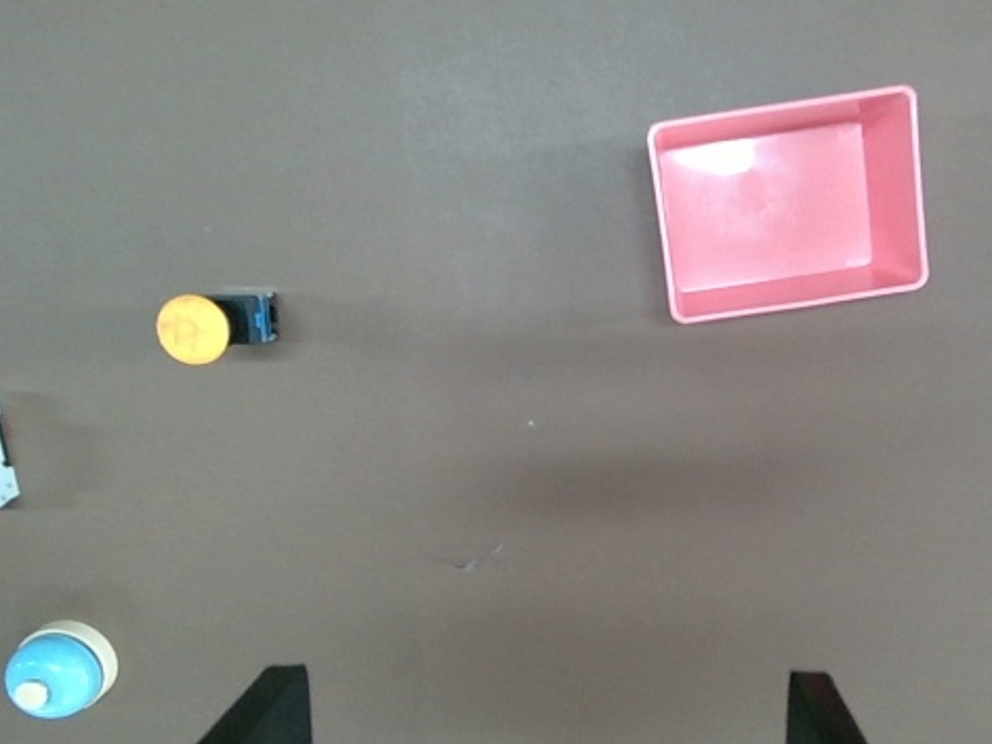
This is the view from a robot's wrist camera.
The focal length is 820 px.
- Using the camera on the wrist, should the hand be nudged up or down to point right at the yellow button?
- Up.
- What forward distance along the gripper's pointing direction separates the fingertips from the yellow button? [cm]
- About 29.2 cm.
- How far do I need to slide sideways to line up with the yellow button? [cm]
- Left by 21.6 cm.
